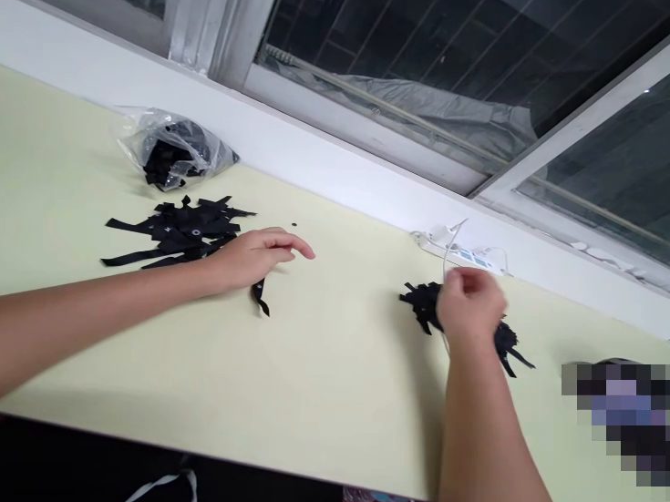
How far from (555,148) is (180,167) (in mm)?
723

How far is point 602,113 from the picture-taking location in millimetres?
575

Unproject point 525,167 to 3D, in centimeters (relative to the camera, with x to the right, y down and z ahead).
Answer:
(42.5, -24.8, 67.4)

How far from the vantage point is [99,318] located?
20.6 centimetres

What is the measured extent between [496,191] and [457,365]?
0.60 metres

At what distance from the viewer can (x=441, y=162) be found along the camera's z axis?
72.5 cm

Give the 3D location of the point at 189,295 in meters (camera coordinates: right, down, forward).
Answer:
(-0.129, 0.053, 0.251)

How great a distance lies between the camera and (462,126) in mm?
843

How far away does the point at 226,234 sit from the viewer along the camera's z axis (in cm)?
40.3

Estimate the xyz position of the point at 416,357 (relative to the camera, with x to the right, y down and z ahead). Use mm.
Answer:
(106, 184, 385)

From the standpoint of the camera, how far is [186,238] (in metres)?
0.36

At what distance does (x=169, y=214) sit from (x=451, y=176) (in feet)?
2.09

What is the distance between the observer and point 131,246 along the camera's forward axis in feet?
1.05

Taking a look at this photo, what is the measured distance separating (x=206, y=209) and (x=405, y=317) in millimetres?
369

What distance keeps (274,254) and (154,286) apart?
0.12 meters

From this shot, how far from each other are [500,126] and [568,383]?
792 millimetres

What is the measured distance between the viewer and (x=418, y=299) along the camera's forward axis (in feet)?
1.65

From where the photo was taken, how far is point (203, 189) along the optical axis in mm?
469
